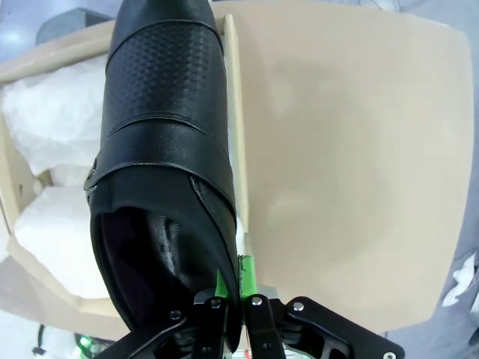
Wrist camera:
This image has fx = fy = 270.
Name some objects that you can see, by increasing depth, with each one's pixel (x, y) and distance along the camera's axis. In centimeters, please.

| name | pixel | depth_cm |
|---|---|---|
| white crumpled paper | [53, 120] | 26.3 |
| white crumpled paper | [55, 228] | 27.8 |
| beige open box | [17, 181] | 30.2 |
| beige open box | [358, 122] | 34.9 |

